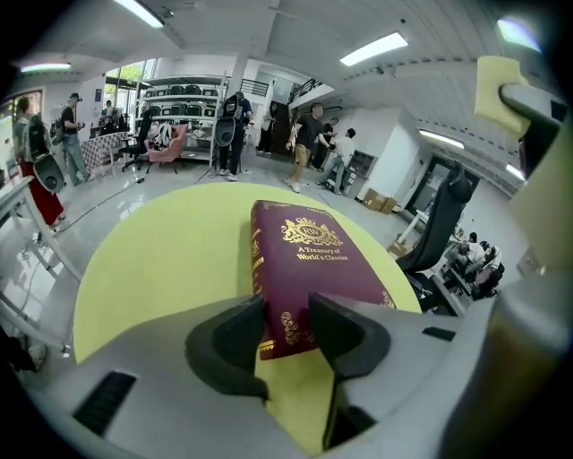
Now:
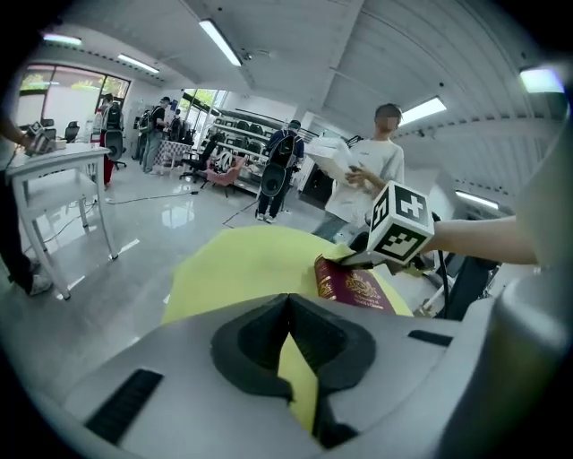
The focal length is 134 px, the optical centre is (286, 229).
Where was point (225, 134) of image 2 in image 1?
[159, 105]
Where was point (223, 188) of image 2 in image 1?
[170, 165]
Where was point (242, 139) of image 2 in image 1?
[179, 105]
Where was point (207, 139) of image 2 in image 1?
[140, 117]
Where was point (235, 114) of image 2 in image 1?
[167, 80]
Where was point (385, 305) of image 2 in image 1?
[351, 251]
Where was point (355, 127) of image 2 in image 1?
[307, 69]
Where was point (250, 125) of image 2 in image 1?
[185, 87]
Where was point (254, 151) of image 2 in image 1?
[195, 114]
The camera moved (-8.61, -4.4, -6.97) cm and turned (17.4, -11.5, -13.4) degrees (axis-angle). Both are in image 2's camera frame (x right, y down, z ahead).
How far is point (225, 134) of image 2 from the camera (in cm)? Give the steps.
Match in image 1: (159, 105)
Lens distortion: too large to triangulate
Estimated depth ~ 276.9 cm
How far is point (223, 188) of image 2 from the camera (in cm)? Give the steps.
Match in image 1: (170, 165)
Lens distortion: too large to triangulate
Estimated depth ~ 287.8 cm
